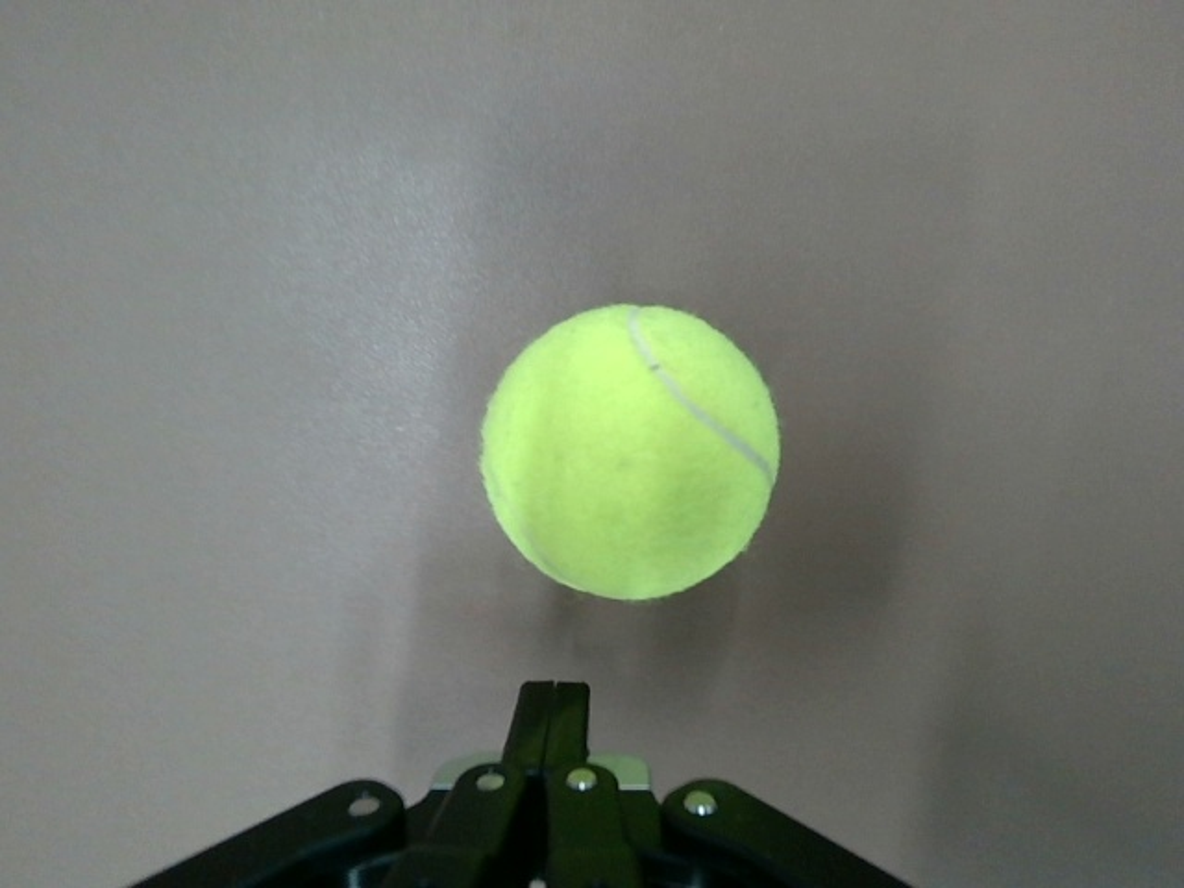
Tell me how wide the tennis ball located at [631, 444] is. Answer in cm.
5.9 cm

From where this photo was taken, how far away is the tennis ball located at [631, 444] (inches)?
5.2 in

